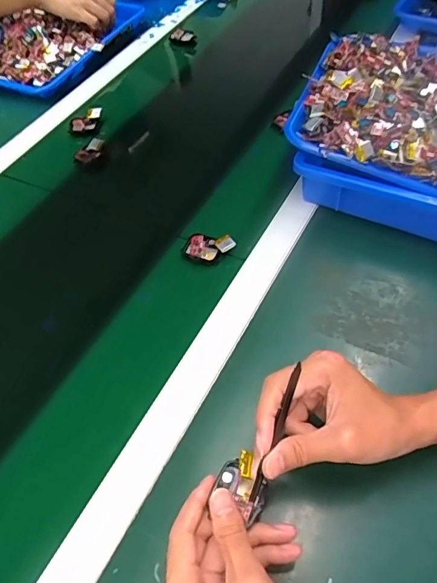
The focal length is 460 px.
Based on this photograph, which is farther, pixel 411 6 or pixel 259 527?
pixel 411 6

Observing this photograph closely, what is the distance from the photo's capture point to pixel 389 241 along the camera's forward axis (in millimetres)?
539

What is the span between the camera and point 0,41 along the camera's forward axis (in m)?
0.848

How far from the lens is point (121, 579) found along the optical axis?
13.82 inches

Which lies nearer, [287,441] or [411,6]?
[287,441]

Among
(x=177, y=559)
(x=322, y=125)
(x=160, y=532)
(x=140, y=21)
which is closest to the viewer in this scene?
(x=177, y=559)

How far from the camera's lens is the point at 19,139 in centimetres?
71.7

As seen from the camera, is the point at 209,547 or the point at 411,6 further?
the point at 411,6

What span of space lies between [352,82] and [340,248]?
201 millimetres

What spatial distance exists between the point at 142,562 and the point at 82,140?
1.931ft

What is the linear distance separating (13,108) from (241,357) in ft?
2.075

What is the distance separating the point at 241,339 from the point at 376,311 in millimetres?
147

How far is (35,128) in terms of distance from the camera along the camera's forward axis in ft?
2.395

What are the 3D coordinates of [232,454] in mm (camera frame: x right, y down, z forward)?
(12, 147, 411)

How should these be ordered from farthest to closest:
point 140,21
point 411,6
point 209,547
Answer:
point 140,21, point 411,6, point 209,547

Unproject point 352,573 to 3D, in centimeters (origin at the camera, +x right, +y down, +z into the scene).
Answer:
(10.1, 21.3, 34.5)

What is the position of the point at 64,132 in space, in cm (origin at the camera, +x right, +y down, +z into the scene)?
(-24.3, -25.1, 72.0)

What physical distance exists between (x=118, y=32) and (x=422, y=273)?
709 millimetres

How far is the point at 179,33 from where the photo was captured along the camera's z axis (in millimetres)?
864

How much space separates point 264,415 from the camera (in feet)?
1.073

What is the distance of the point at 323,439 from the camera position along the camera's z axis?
1.055ft

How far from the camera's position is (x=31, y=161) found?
0.690 m

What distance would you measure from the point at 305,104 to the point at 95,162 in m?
0.310
